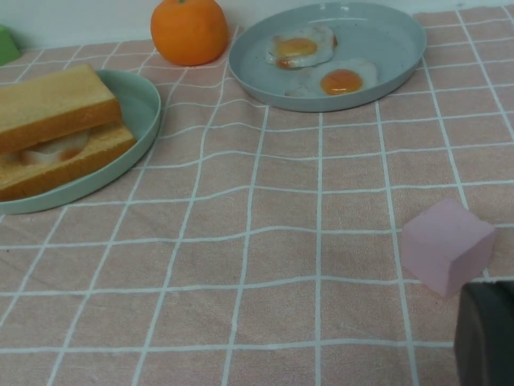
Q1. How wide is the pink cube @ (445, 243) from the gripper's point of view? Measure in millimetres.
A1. about 49 millimeters

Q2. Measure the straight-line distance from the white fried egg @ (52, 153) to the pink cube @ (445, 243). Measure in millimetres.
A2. about 299 millimeters

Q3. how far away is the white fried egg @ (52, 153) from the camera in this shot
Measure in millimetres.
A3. about 375 millimeters

